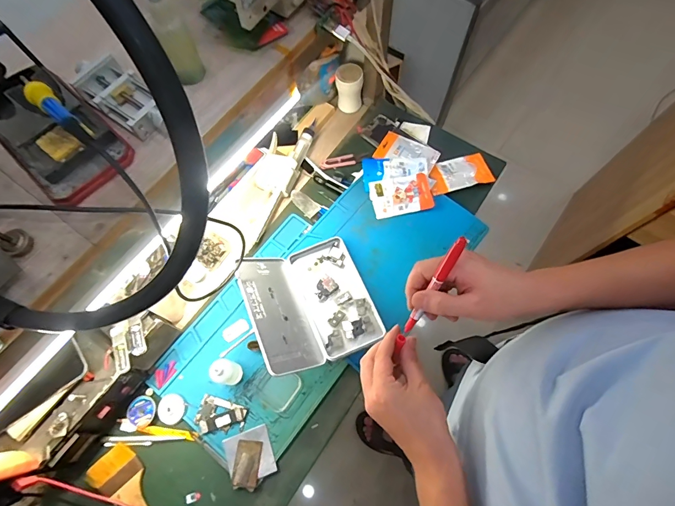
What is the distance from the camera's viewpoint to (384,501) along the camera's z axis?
1.323 m

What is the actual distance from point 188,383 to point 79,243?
0.314 metres

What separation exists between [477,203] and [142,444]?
68.8cm

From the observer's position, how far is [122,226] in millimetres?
368

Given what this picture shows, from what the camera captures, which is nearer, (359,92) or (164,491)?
(164,491)

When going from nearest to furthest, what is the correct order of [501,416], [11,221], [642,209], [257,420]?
[501,416], [11,221], [257,420], [642,209]

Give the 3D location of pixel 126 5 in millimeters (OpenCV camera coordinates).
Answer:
(-99, -116, 173)

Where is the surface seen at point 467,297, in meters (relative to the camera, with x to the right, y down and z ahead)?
(0.125, 0.043, 0.356)

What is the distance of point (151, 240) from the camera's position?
351 millimetres

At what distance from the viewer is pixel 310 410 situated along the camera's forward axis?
574 millimetres

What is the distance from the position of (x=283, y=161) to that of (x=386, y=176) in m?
0.195

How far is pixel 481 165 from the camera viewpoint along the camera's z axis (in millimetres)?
714

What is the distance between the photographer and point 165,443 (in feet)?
1.849

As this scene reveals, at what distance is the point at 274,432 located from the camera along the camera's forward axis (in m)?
0.563

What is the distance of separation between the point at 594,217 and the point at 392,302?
0.856 meters

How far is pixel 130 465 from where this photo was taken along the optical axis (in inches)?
21.57

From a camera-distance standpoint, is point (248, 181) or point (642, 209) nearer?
point (248, 181)

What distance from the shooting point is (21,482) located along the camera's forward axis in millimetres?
405

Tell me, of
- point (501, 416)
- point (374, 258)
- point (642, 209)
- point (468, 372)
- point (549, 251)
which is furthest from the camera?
point (549, 251)

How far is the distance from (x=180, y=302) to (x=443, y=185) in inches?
20.67

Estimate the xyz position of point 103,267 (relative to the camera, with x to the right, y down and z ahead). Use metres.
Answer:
(-0.219, 0.013, 0.348)

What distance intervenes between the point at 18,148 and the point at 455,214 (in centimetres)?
61.7

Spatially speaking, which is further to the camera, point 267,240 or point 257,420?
point 267,240
